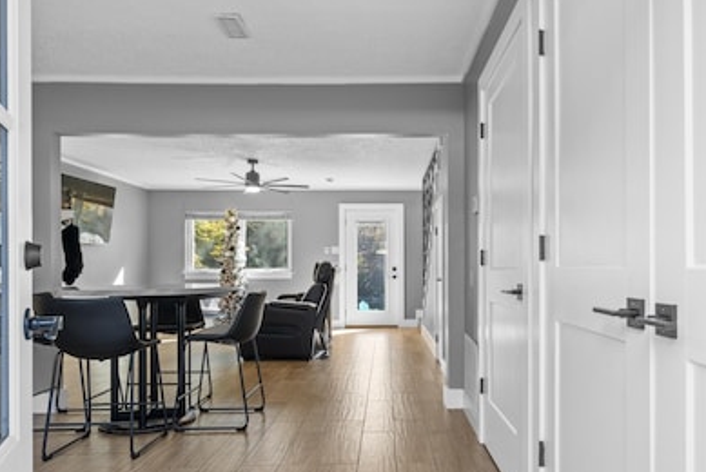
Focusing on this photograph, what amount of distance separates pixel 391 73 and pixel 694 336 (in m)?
3.49

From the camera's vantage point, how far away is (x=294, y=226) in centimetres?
1030

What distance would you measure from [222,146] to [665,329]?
624 cm

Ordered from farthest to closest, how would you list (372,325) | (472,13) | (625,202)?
(372,325) > (472,13) > (625,202)

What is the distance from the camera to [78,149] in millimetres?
7293

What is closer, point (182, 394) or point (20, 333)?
point (20, 333)

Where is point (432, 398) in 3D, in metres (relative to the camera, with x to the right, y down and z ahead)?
(0.60, 1.21, 4.49)

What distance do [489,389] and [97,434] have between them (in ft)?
7.71

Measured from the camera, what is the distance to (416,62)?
4.07 meters

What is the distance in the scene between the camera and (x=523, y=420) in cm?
235

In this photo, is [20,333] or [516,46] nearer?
[20,333]

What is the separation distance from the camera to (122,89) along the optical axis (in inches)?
179

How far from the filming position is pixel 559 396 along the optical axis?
194 centimetres

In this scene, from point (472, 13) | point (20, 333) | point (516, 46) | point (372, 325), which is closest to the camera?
point (20, 333)

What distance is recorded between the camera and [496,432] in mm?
2923

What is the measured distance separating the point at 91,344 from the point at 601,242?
8.91 feet

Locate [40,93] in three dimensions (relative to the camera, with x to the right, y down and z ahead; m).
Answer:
(-2.17, -0.99, 4.55)

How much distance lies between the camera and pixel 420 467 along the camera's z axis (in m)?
2.92

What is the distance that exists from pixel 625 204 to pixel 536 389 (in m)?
0.99

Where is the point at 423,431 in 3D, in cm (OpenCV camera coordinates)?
(43, 116, 358)

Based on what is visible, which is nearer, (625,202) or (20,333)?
(20,333)

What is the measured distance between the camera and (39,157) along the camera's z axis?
4.56 m

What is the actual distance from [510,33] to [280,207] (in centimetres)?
794
